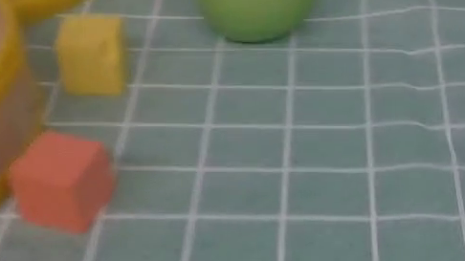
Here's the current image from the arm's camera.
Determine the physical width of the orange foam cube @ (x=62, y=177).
Approximately 0.053 m.
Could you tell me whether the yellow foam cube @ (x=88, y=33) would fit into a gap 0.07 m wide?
Yes
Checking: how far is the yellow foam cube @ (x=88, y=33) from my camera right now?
The camera is 0.537 m from the yellow foam cube @ (x=88, y=33).
